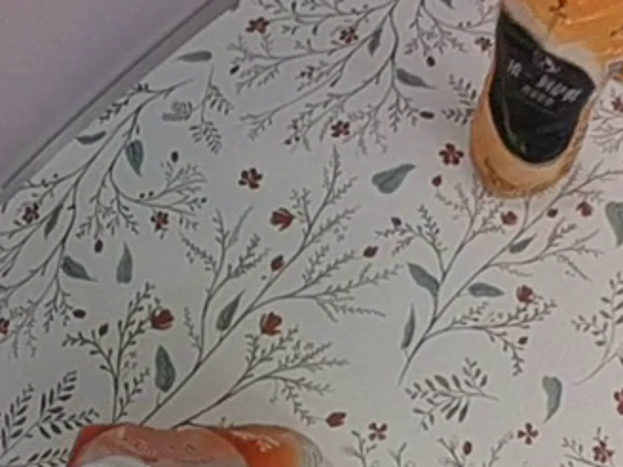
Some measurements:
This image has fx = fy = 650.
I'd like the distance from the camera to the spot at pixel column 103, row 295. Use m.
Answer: 0.433 meters
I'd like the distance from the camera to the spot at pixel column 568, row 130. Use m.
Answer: 0.344 meters
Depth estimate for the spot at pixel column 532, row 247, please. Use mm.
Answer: 414 millimeters
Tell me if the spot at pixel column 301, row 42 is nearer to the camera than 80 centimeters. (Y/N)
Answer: Y
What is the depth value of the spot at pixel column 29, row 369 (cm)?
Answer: 41.7 centimeters
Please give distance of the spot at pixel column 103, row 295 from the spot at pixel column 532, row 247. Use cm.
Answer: 29.4 centimeters
